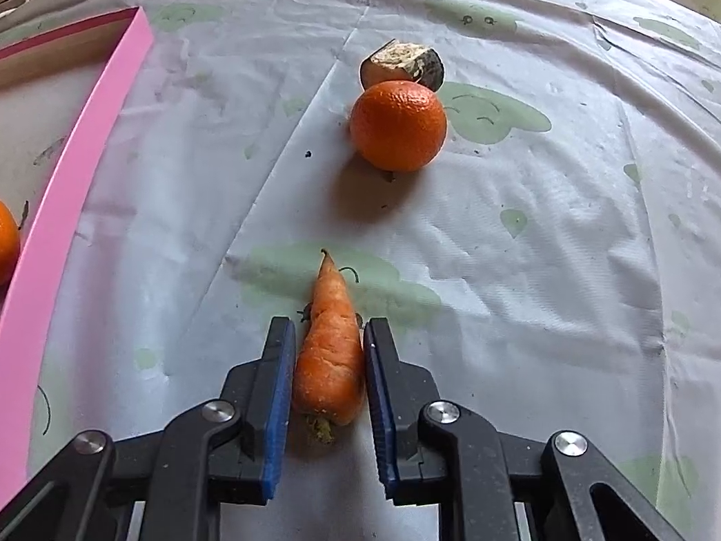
will need to grip the orange near column 397, row 124, how wide is it
I need it in m.
0.039 m

Depth estimate for the tray, please. I need it in m.
0.240 m

